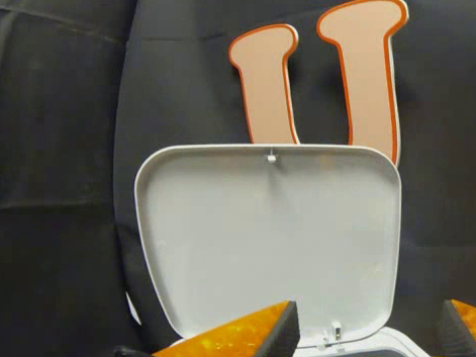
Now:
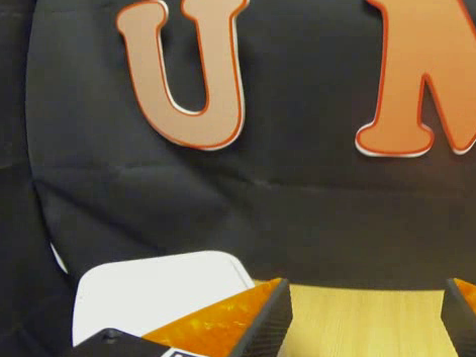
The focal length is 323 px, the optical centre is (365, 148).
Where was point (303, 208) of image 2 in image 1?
[460, 273]
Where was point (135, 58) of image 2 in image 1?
[253, 94]
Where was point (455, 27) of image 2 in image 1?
out of view
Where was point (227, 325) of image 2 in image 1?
on the gripper
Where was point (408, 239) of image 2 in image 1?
out of view
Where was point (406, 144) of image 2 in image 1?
out of view
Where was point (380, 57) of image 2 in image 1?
out of view
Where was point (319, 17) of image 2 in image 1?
out of view
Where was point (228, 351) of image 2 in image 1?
on the gripper
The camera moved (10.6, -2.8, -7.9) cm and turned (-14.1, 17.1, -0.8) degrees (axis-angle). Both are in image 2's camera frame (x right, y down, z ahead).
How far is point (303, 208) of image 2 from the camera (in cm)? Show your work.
Same point in image 1: (460, 273)
Lens distortion: too large to triangulate
Estimated depth ≈ 54.3 cm
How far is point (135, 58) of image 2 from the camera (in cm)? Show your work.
Same point in image 1: (253, 94)
Lens distortion: too large to triangulate
Estimated depth ≈ 45.6 cm
